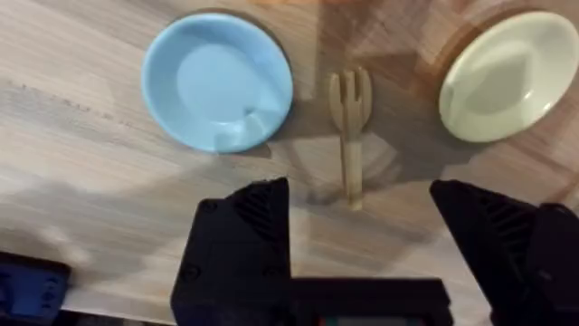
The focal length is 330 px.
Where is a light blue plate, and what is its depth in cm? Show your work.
Location: (218, 87)
Edge pixels: (164, 30), (270, 136)
Apparent size = √((270 - 164)² + (136 - 30)²) = 150 px
True size ≈ 7.8 cm
Depth = focal length × true size / apparent size = 330 × 7.8 / 150 = 17.2 cm
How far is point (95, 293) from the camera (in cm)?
29.3
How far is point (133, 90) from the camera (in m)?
0.183
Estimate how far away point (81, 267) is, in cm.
27.0
